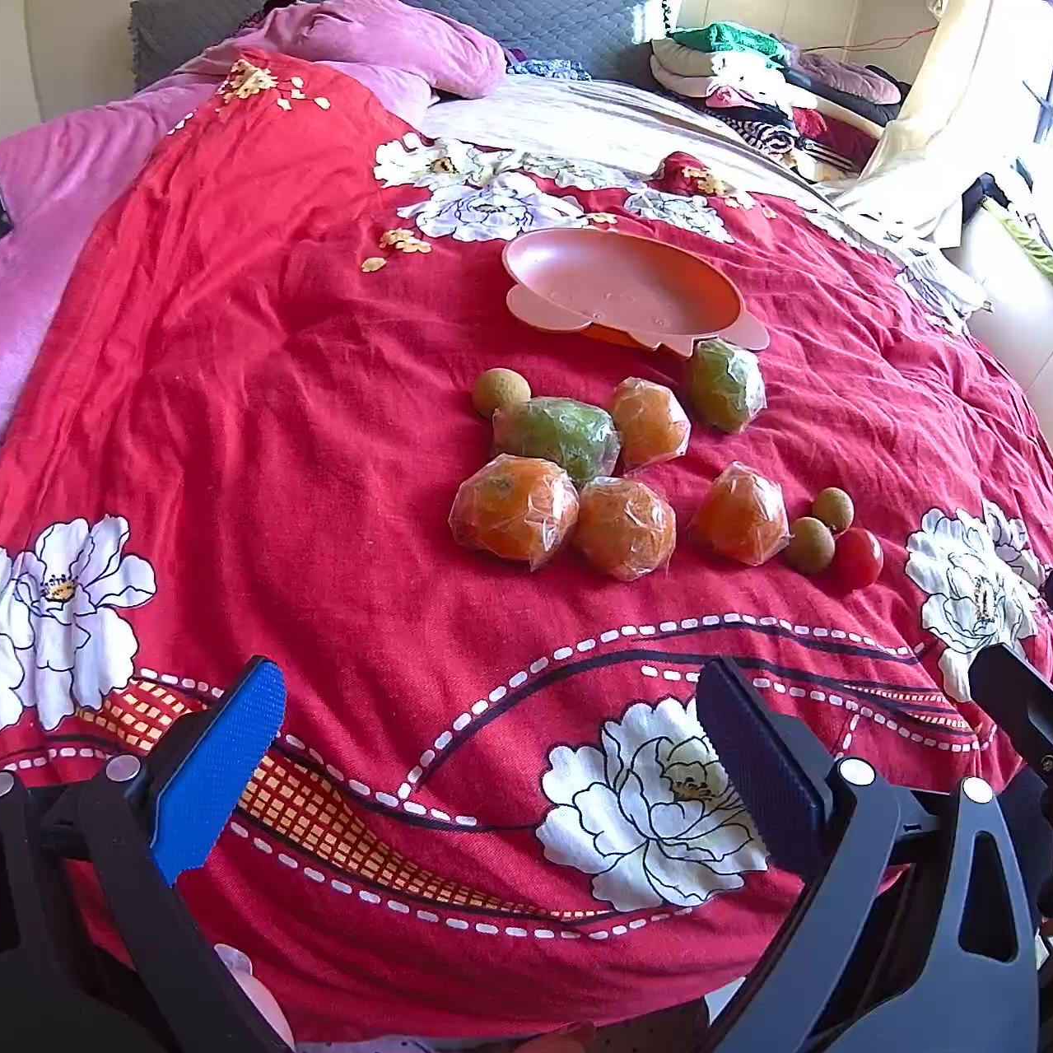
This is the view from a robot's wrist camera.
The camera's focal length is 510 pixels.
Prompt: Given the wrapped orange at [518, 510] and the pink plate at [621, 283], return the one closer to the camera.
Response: The wrapped orange.

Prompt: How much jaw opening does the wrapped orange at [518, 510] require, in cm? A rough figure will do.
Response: 4 cm.

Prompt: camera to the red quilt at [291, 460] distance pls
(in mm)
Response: 206 mm.

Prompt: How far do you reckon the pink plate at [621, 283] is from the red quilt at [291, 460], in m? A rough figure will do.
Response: 0.24 m.

